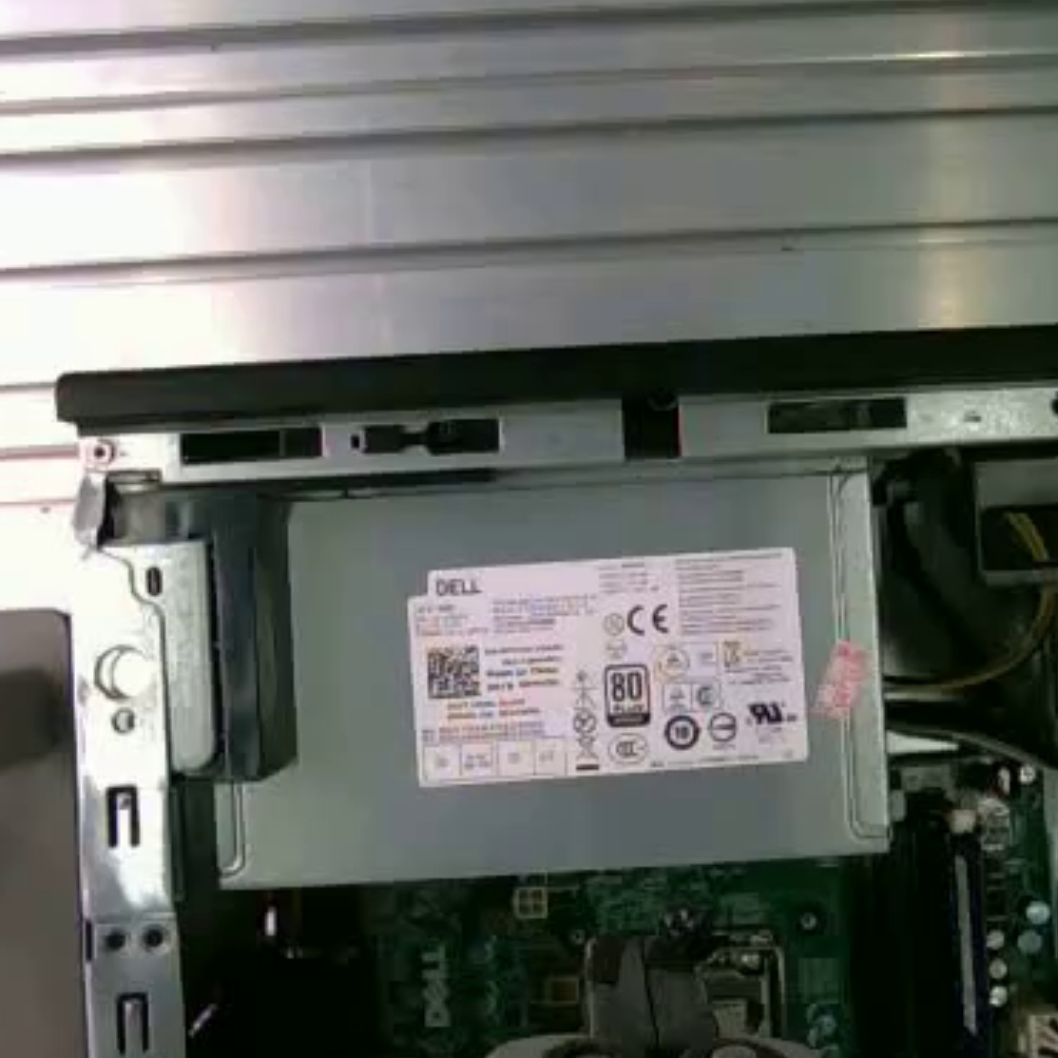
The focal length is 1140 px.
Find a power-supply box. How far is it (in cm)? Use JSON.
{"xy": [577, 668], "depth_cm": 22.4}
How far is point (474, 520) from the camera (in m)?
0.224
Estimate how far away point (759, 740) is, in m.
0.224
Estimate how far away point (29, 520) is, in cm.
37.8
